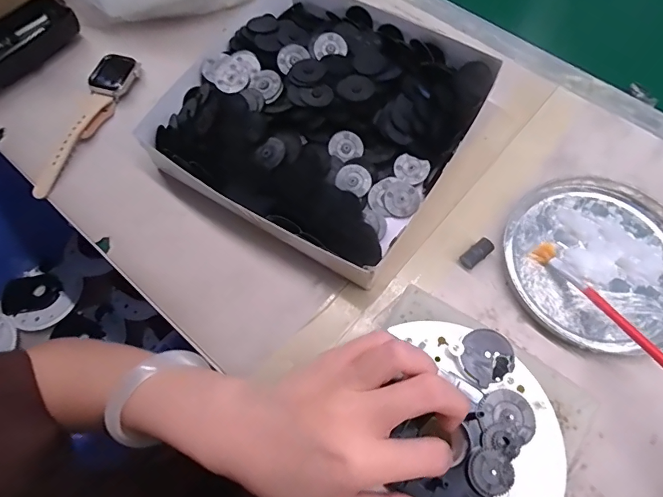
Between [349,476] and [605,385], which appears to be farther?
[605,385]

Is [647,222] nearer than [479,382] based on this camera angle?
No

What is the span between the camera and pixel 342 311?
11.45 inches

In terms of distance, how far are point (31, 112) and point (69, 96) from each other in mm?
39

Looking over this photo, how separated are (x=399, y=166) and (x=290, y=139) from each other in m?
0.087

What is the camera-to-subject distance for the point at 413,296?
264 mm

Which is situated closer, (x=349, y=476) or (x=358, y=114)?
(x=349, y=476)

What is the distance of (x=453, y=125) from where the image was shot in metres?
0.318

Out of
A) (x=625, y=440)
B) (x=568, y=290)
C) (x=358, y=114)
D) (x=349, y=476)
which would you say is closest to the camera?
(x=349, y=476)

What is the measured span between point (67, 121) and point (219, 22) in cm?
16.5

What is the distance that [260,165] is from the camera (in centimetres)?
30.9

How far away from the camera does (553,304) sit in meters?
0.288

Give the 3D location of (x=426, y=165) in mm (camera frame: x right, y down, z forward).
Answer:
(74, -64, 323)

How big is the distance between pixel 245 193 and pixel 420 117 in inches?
5.71

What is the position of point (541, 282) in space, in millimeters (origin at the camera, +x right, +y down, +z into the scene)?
(148, 24, 295)

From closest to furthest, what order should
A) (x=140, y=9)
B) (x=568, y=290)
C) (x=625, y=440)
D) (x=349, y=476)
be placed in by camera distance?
(x=349, y=476) < (x=625, y=440) < (x=568, y=290) < (x=140, y=9)

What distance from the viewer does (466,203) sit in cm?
32.1

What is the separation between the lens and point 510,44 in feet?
1.259

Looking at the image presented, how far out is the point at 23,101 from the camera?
37.4 cm

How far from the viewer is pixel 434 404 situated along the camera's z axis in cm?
17.5

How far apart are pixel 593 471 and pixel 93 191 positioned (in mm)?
404

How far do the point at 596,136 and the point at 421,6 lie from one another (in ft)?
0.664

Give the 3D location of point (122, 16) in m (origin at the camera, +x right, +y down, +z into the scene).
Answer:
(-0.194, -0.215, 0.388)
